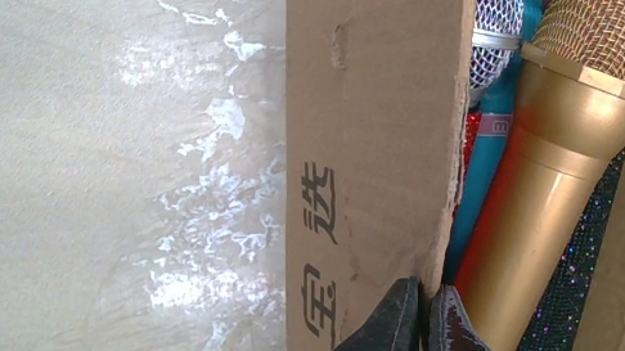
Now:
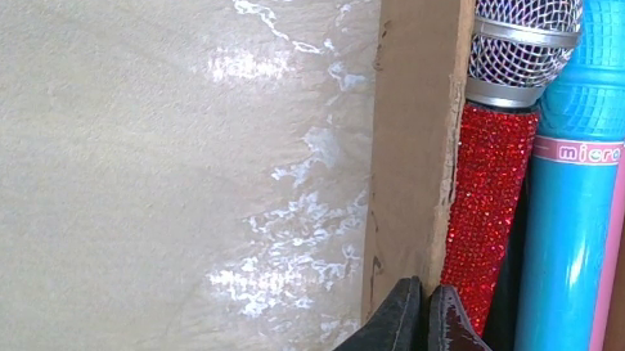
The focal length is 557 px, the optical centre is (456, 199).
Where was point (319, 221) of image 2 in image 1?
[233, 193]
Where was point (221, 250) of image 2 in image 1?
[134, 231]
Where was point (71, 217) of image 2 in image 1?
out of view
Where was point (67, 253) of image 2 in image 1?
out of view
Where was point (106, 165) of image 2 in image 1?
out of view
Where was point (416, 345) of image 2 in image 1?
on the gripper
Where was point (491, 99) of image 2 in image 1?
hidden
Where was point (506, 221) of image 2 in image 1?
moved
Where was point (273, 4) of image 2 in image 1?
out of view
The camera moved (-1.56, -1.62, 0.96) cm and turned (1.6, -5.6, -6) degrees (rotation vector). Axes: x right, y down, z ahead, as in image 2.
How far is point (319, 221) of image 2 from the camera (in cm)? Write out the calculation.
In image 1: (233, 193)
Lens distortion: small
With the camera's turn undone = (233, 193) rotated by (-1.6, 5.6, 6) degrees = (295, 189)
Disparity in y = 189 - 221 = -32 px
Pixels from centre = 189 - 199 = -10 px
Depth = (focal length · move down - pixels from centre · move ahead) / disparity = (557 · (-1.62) - (-10) · 0.96) / (-32) = (-902.34 - (-9.6)) / (-32) = -892.74 / (-32) = 27.9 cm
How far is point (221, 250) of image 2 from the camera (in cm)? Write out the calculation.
In image 1: (134, 231)
Lens distortion: small
With the camera's turn undone = (134, 231) rotated by (-1.6, 5.6, 6) degrees = (200, 215)
Disparity in y = 215 - 250 = -35 px
Pixels from centre = 215 - 199 = 16 px
Depth = (focal length · move down - pixels from centre · move ahead) / disparity = (557 · (-1.62) - 16 · 0.96) / (-35) = (-902.34 - 15.36) / (-35) = -917.7 / (-35) = 26.2 cm
